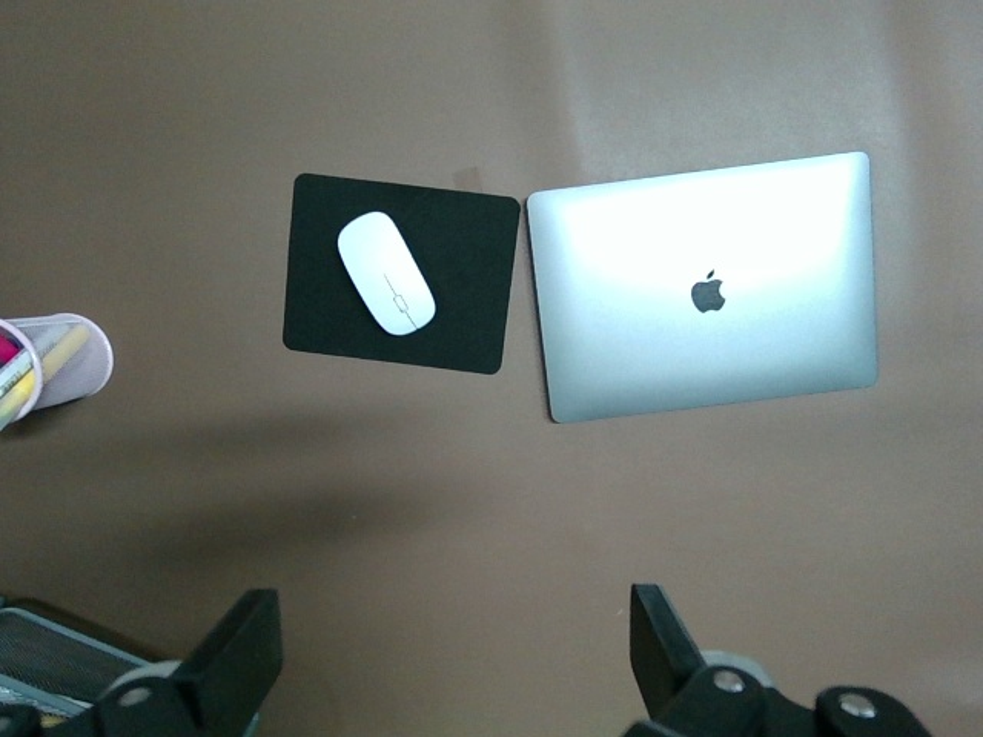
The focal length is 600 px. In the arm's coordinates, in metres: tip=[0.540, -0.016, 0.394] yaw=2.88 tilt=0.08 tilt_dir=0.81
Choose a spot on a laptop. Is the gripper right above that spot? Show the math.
Laptop: pixel (701, 287)
Going straight down, the gripper lands at: (501, 375)
Error right in the image: about 0.182 m
Error up in the image: about 0.079 m
Image right, in the arm's axes = (cos(yaw), sin(yaw)) = (cos(2.88), sin(2.88)) = (-0.966, 0.259)
Image up, in the arm's axes = (-sin(yaw), cos(yaw)) = (-0.259, -0.966)
Move = error right * image right + error up * image up = 0.182 * (-0.966, 0.259) + 0.079 * (-0.259, -0.966) = (-0.196, -0.029) m
Goal = tip + move = (0.540, -0.016) + (-0.196, -0.029) = (0.344, -0.045) m
Distance to move = sqrt((-0.196)^2 + (-0.029)^2) = 0.198 m
Lined up (within 0.02 m)? 0.198 >= 0.02, so no
